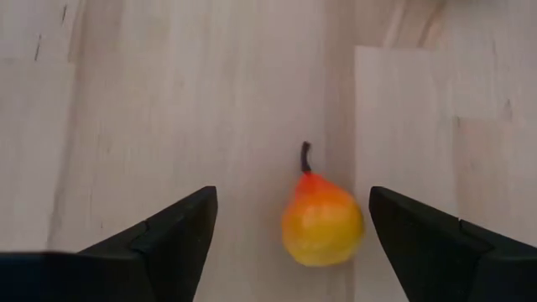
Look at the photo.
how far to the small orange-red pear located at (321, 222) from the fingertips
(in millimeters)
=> 17
